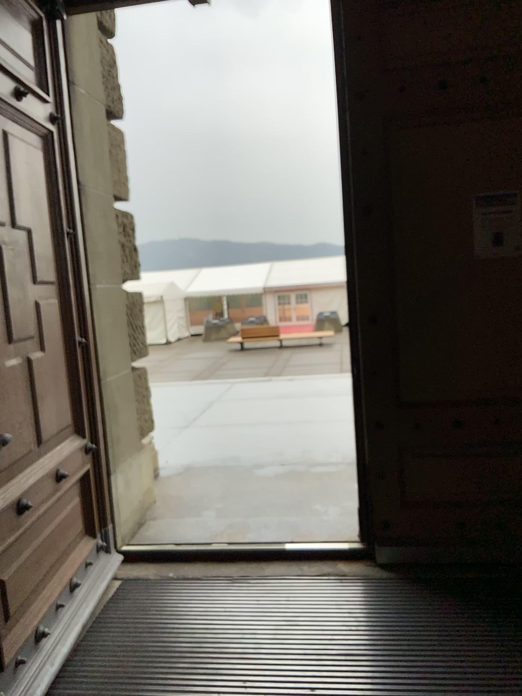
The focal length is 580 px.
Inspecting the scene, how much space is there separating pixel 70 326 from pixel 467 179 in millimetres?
1974

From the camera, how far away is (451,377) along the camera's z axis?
281 centimetres

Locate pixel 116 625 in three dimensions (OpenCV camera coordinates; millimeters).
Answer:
(-630, 1213, 2535)

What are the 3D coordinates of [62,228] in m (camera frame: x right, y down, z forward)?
(-0.92, -0.54, 2.70)

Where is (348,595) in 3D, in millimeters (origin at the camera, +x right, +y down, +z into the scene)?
(392, 1137, 2662)

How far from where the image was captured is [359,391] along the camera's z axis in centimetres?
292

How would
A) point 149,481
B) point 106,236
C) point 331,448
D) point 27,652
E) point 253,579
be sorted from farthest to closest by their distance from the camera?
point 331,448 > point 149,481 > point 106,236 > point 253,579 > point 27,652

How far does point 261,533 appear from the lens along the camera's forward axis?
3.27m

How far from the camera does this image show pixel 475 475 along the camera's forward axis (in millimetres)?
2852

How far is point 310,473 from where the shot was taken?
13.9ft

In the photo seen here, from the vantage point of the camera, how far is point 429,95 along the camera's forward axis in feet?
8.82

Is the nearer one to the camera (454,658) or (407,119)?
(454,658)

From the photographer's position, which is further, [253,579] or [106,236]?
[106,236]

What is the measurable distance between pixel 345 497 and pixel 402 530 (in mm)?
815

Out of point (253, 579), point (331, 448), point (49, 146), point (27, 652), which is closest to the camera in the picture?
point (27, 652)

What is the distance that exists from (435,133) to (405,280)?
68 cm

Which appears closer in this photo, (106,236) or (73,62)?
(73,62)

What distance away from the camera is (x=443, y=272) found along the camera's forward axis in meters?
2.76

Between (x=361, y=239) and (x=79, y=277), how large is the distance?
1.38 meters

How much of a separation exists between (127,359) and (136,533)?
3.39 feet

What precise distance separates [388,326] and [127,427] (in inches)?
68.1

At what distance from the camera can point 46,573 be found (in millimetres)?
2324

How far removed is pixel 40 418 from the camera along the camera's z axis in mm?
2369
